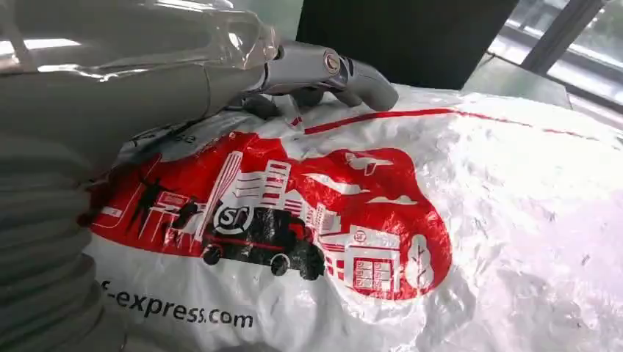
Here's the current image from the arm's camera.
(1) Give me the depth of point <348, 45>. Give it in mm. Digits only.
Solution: 252
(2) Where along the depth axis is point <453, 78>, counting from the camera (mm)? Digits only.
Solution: 235
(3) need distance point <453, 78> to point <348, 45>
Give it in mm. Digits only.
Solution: 85
